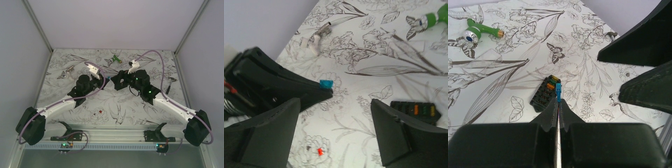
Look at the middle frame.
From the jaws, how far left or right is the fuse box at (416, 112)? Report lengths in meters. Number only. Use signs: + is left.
-0.174
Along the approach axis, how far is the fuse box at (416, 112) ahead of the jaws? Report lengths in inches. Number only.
2.3
